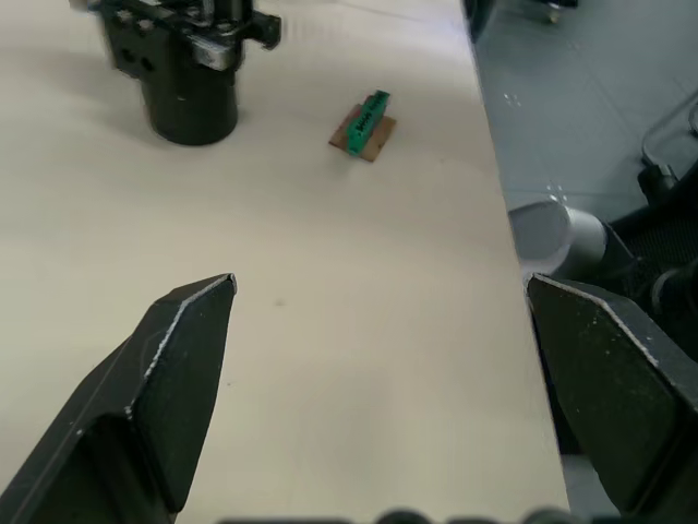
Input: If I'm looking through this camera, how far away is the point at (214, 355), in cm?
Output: 8.6cm.
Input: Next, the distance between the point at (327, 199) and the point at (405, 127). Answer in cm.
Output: 7.6cm.
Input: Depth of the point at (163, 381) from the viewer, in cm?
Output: 6.4cm.
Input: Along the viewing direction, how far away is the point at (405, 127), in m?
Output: 0.252m.
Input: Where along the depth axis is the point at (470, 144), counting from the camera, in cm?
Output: 25.3cm.
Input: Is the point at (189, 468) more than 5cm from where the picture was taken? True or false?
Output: True.
